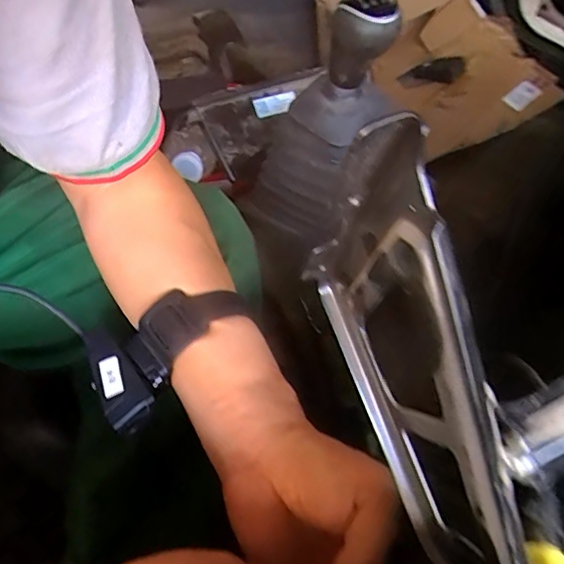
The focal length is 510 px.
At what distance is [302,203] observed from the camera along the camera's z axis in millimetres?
490

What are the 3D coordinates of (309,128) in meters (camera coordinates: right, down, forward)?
(0.024, -0.136, 0.451)

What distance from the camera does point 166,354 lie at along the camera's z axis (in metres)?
0.311

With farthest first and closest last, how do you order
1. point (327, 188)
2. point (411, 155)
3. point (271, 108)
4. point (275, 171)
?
1. point (271, 108)
2. point (275, 171)
3. point (327, 188)
4. point (411, 155)

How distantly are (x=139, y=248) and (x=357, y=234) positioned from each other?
0.637 feet

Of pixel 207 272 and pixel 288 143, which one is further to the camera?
pixel 288 143

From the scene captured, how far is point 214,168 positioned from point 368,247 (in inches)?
17.67

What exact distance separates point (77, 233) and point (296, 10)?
0.818 metres

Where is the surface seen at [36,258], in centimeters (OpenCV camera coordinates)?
(-20.1, -1.9, 41.4)

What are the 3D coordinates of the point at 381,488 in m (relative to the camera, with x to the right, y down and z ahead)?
(0.046, 0.097, 0.243)

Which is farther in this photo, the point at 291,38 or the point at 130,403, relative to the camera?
the point at 291,38

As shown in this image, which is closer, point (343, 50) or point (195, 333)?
point (195, 333)

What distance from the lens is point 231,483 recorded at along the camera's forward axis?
281mm

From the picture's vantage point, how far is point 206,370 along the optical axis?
0.303 m

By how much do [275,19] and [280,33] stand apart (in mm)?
41

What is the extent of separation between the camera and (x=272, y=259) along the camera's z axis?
1.824ft

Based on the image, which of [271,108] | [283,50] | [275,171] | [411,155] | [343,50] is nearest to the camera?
[411,155]

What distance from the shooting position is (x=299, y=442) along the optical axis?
271mm

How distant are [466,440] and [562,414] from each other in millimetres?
25

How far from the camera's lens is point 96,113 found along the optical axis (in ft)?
0.922

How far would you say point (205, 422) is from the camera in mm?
301

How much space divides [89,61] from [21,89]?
0.037 metres

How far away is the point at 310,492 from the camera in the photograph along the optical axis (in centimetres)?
25.7
